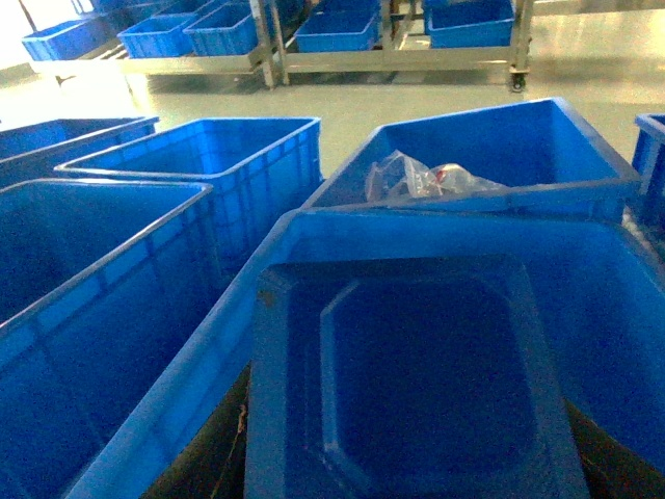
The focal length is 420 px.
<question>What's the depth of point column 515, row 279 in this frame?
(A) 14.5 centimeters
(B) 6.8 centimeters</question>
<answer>B</answer>
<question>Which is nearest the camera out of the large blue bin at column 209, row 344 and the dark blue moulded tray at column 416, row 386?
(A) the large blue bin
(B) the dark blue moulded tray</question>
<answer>B</answer>
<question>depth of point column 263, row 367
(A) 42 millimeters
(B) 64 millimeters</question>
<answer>B</answer>
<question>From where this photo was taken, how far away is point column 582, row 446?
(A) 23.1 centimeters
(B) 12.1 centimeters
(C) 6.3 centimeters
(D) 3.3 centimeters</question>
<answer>C</answer>
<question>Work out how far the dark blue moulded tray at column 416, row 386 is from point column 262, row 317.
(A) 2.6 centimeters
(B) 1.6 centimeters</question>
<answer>A</answer>
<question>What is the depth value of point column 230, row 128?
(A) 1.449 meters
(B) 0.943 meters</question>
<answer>B</answer>
